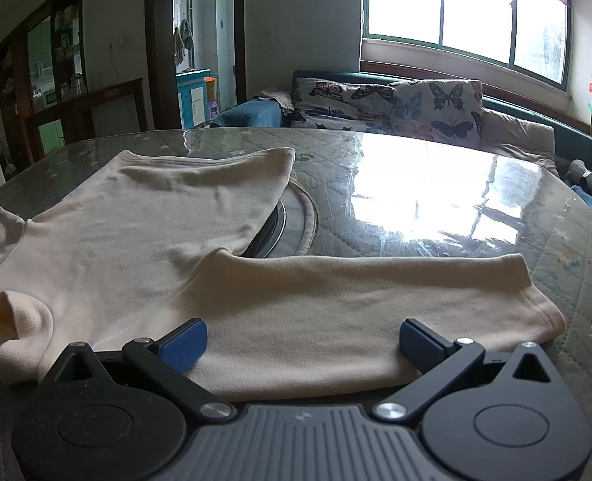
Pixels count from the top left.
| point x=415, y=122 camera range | 1518 millimeters |
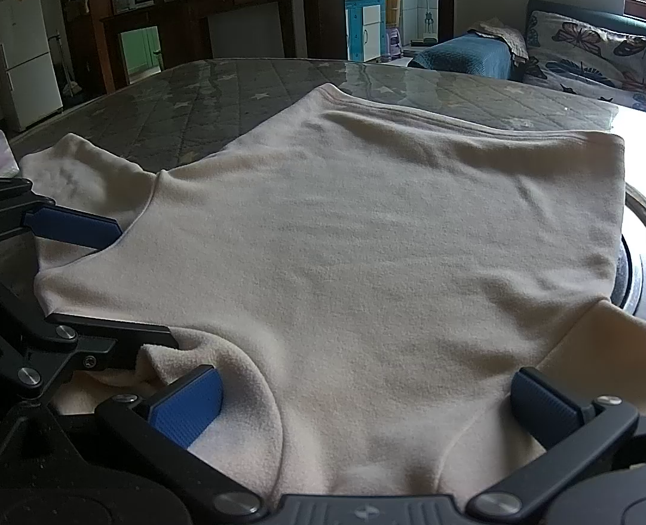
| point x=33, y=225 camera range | 207 millimeters |
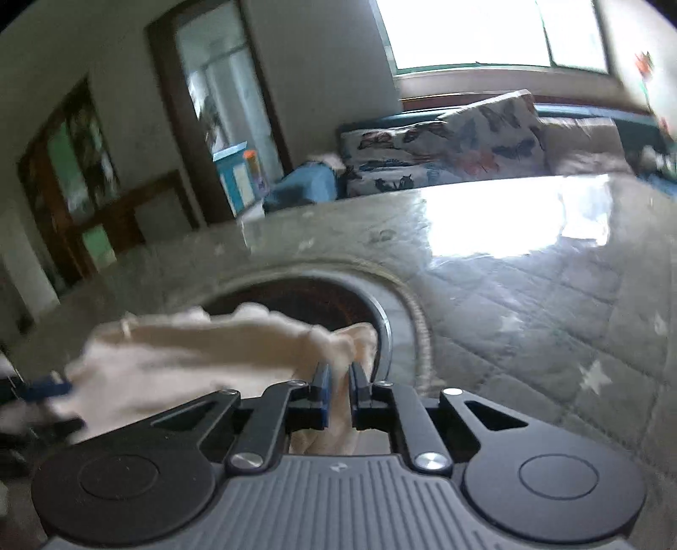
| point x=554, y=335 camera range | 171 millimeters |
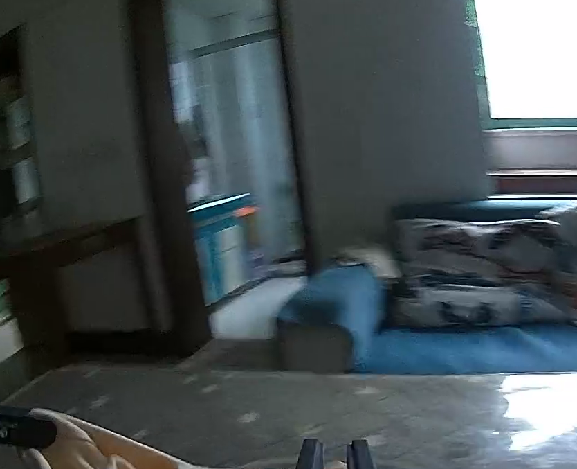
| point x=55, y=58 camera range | 2628 millimeters |
